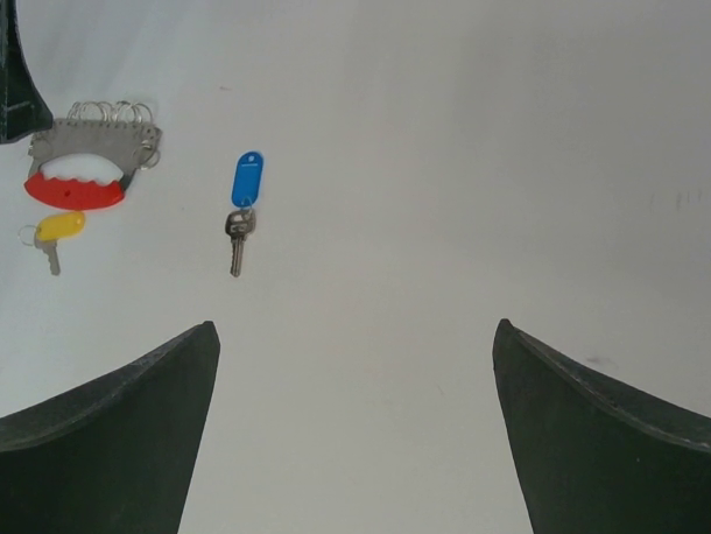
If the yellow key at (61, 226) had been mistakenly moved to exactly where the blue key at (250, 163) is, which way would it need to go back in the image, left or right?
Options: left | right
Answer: left
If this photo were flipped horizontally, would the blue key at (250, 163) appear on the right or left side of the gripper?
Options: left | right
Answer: right
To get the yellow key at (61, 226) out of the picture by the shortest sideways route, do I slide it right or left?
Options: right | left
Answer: left
